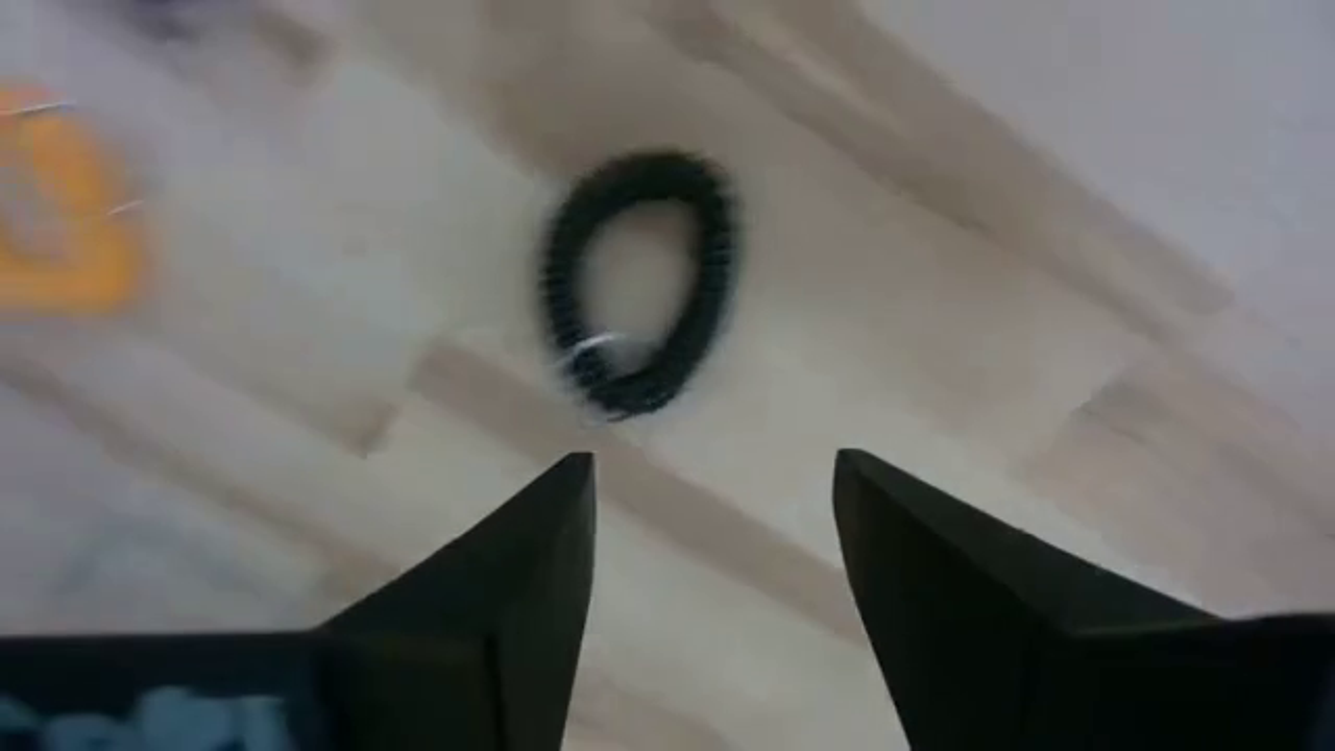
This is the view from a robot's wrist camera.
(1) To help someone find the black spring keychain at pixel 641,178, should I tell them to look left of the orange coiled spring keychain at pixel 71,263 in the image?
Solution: No.
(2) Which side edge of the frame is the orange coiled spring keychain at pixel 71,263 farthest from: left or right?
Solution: Right.
